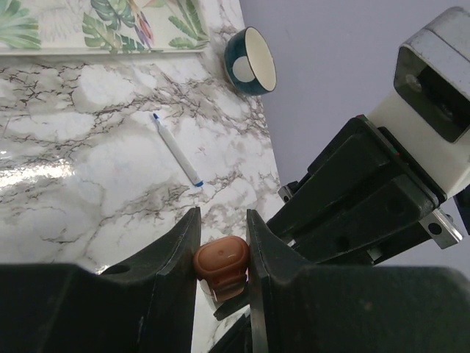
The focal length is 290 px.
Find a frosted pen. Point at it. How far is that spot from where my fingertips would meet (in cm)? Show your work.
Where the fingertips would meet: at (224, 216), depth ≈ 14.9 cm
Frosted pen: at (164, 132), depth ≈ 35.1 cm
Ahead = object depth - fingertip depth = 35.1 - 14.9 = 20.2 cm
Right of the fingertips ≈ -8.3 cm
Down from the fingertips ≈ -7.7 cm
Total distance = √(ahead² + right² + down²) = √(20.2² + (-8.3)² + (-7.7)²) = 23.2 cm
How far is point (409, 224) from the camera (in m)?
0.131
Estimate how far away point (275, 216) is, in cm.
16.8
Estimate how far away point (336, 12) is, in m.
0.571
